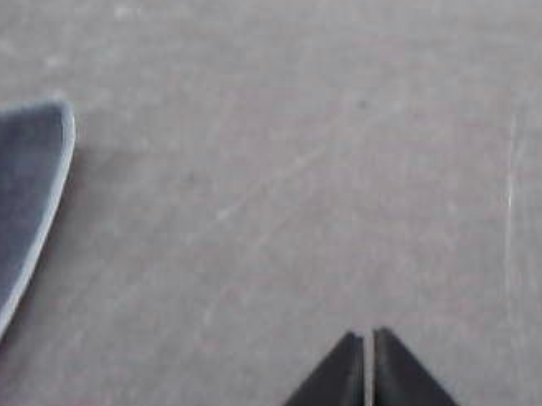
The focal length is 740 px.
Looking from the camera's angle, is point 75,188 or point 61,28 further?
point 61,28

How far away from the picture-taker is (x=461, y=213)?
0.361 meters

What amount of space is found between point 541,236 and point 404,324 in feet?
0.325

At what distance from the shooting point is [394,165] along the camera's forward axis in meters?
0.394

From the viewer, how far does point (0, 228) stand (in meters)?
0.332

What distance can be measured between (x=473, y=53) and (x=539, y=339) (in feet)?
0.946

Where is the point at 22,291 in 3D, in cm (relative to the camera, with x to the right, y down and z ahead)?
(-9.4, 3.3, 30.2)

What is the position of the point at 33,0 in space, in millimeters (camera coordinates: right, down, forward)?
(-162, -140, 539)

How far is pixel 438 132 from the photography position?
1.400ft

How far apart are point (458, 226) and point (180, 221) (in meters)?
0.130

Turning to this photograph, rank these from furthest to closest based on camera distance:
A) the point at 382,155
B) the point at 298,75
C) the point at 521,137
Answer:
1. the point at 298,75
2. the point at 521,137
3. the point at 382,155

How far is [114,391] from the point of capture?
0.867 feet

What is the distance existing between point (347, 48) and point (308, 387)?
17.20 inches

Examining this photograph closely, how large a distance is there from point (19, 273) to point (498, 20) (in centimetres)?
43.2

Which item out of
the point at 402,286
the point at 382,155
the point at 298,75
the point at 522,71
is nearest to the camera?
the point at 402,286

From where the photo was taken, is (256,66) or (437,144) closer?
(437,144)

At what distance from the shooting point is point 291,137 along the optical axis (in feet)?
1.346

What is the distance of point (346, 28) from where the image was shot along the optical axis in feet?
1.791

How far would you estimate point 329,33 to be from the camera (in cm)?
53.4

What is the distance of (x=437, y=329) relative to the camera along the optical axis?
295mm

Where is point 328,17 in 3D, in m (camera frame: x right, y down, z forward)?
(0.043, -0.141, 0.562)

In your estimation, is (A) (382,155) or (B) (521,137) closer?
(A) (382,155)

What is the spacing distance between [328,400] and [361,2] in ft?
1.754
